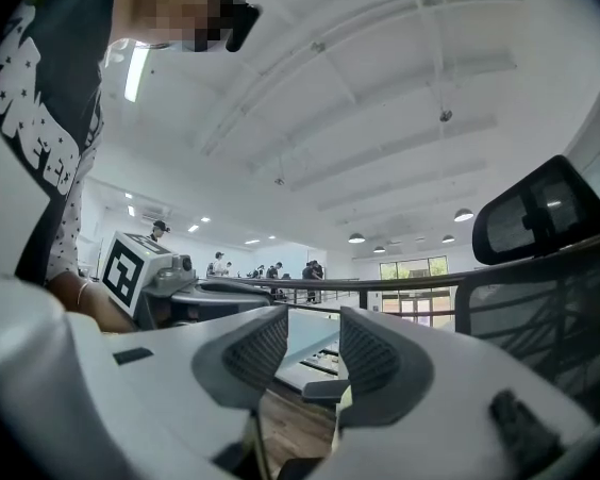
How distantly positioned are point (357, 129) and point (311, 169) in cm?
161.3

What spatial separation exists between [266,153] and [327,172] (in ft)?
5.376

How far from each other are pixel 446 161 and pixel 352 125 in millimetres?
2698

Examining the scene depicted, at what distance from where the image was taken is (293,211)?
16.552ft

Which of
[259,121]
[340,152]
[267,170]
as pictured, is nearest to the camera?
[259,121]

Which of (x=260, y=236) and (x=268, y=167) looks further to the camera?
(x=260, y=236)

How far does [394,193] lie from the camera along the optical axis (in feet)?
14.047

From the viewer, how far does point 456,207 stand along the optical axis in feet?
13.327

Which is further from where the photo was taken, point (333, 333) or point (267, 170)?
point (267, 170)

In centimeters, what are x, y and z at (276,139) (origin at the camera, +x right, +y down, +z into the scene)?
(-51.5, -201.8, 290.1)

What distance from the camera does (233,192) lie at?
11.533ft

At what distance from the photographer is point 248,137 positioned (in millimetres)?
2803

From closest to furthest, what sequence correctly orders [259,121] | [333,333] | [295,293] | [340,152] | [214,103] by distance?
[333,333], [214,103], [259,121], [340,152], [295,293]

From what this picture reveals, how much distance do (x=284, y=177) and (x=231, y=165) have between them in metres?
1.448

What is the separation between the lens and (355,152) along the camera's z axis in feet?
10.626

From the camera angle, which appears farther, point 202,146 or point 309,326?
point 202,146

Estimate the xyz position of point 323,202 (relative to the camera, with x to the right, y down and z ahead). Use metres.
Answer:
(0.846, -1.324, 5.544)

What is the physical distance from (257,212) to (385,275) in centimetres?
545.8

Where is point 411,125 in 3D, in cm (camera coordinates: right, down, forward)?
(212.7, -221.4, 223.1)

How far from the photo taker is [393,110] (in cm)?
201.9

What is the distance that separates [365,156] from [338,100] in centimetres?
162.9

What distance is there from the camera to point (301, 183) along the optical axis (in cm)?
451.2

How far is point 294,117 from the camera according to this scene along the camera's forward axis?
2380 mm
